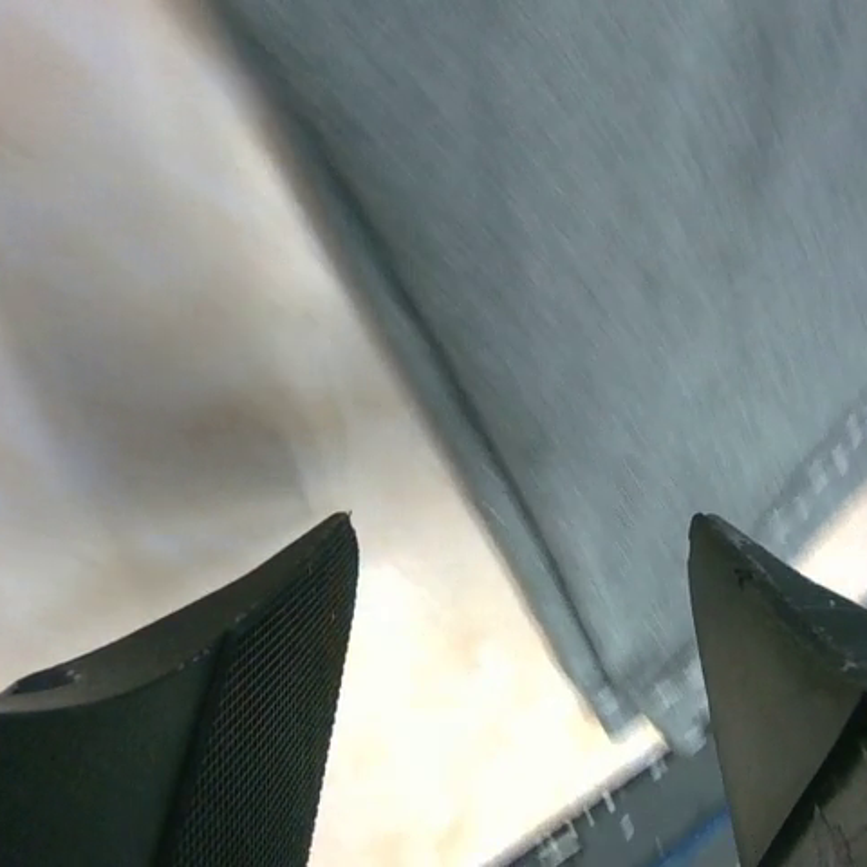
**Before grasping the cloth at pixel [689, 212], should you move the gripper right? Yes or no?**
Yes.

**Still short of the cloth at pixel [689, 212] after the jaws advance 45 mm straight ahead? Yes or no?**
Yes.

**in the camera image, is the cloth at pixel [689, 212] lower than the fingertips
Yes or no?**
No.

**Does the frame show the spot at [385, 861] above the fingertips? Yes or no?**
No.

